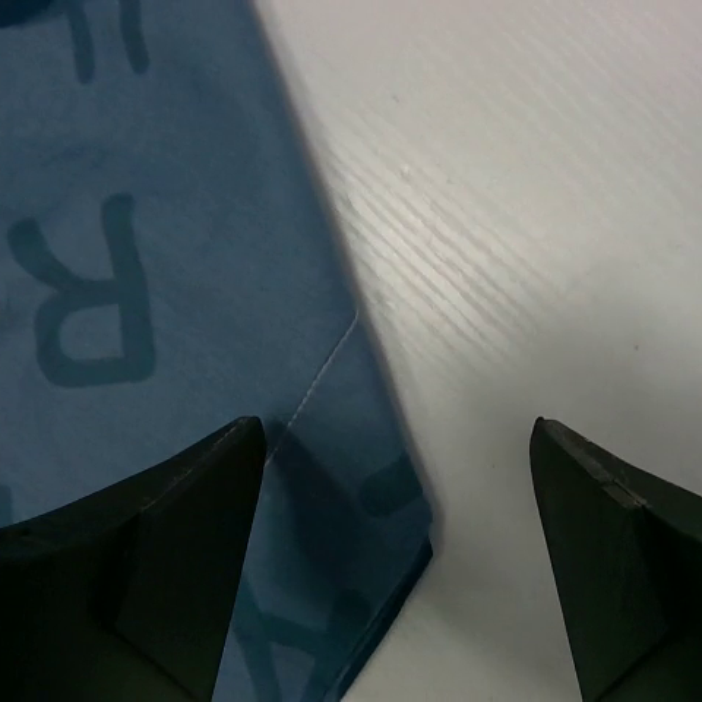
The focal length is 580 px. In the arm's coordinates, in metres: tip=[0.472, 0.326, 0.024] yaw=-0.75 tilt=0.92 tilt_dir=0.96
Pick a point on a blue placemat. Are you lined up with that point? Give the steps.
Blue placemat: pixel (141, 288)
Spot straight below the gripper: (401, 426)
Error right in the image ≈ -0.081 m
Error up in the image ≈ 0.041 m
Image right, in the arm's axes = (cos(yaw), sin(yaw)) = (cos(-0.75), sin(-0.75)) = (0.732, -0.682)
Image up, in the arm's axes = (-sin(yaw), cos(yaw)) = (0.682, 0.732)
Move = error right · image right + error up · image up = -0.081 · (0.732, -0.682) + 0.041 · (0.682, 0.732) = (-0.031, 0.085) m
Target = tip + move = (0.472, 0.326) + (-0.031, 0.085) = (0.441, 0.411) m
Distance to move = √((-0.031)² + 0.085²) = 0.090 m
Lined up (within 0.02 m)? 0.090 ≥ 0.02, so no
